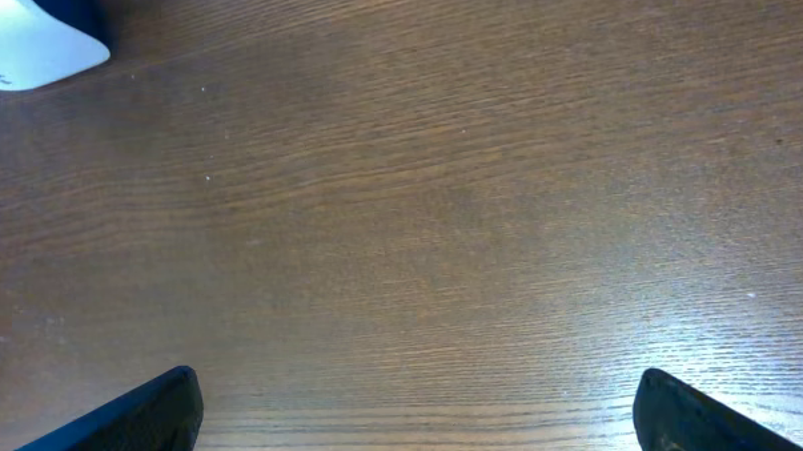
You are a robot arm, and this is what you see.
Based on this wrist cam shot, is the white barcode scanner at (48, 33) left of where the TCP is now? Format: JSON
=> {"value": true}
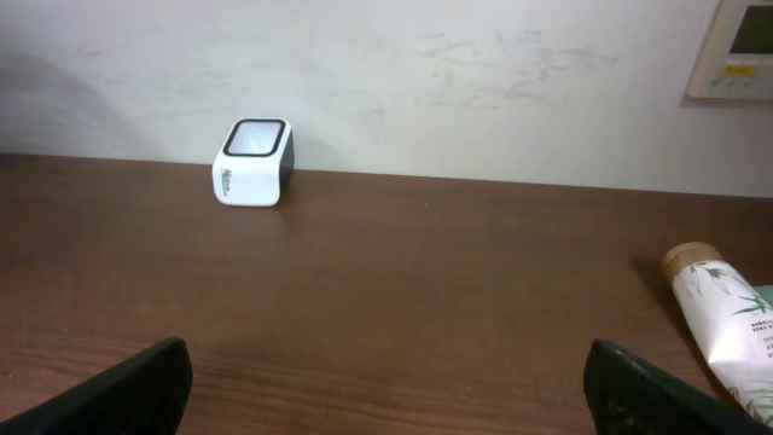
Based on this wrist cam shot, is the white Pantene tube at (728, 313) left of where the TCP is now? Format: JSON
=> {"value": false}
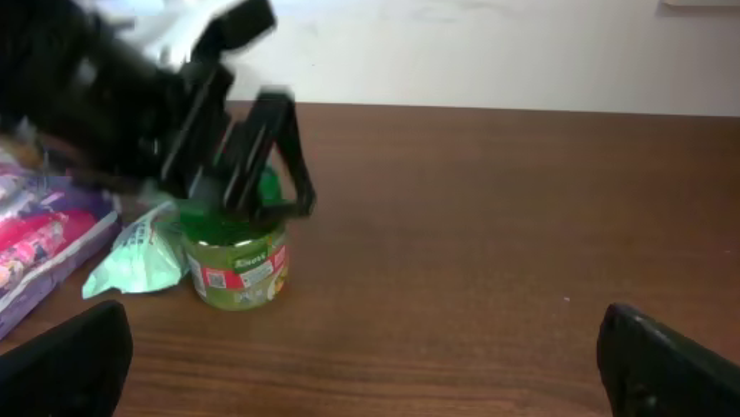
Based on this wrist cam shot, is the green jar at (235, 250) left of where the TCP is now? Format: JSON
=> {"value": true}
